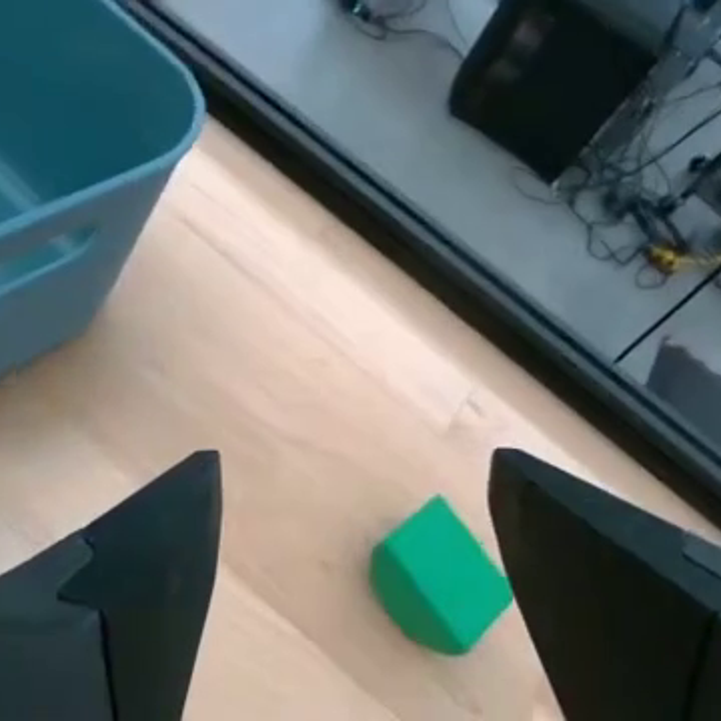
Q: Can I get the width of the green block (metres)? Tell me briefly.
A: 0.034 m, roughly.
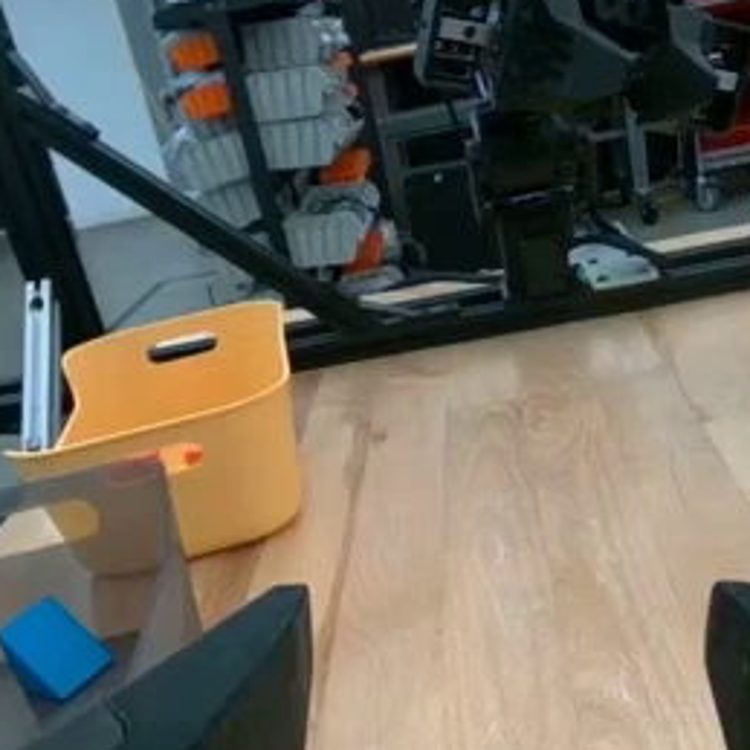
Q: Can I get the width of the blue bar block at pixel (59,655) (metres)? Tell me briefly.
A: 0.040 m, roughly.
